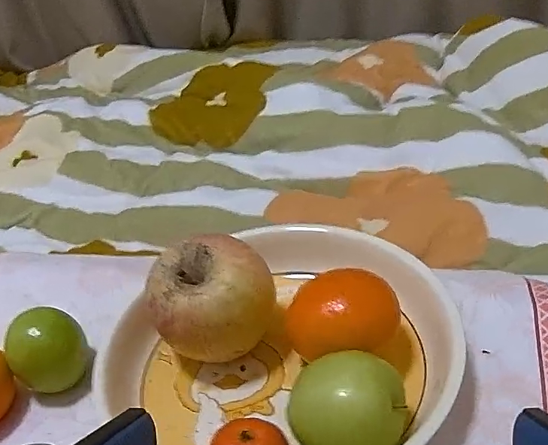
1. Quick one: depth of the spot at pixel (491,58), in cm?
97.6 centimeters
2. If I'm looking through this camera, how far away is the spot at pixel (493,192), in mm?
686 millimeters
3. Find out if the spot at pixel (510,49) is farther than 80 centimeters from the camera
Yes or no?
yes
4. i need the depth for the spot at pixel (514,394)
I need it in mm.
273 millimeters
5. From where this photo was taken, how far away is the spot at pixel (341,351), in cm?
27.0 centimeters
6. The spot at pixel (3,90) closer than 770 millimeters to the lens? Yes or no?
no
